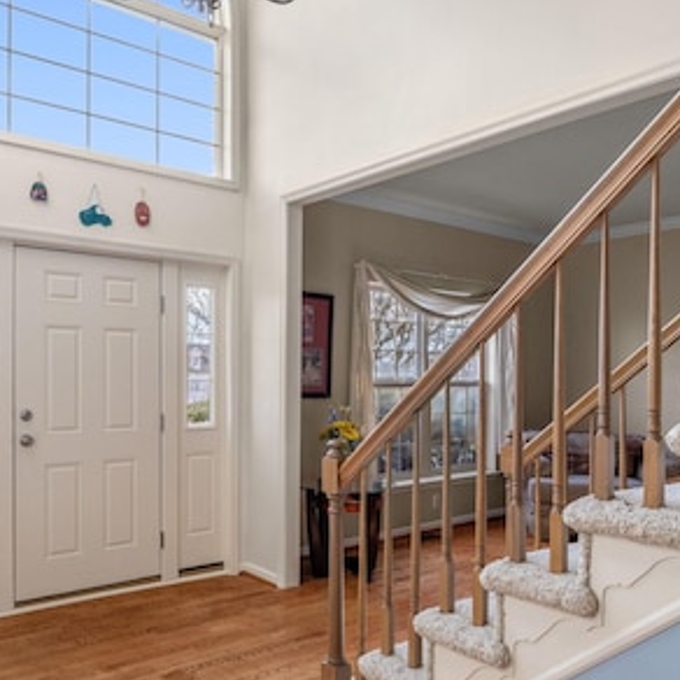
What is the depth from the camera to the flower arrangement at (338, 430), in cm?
421.9
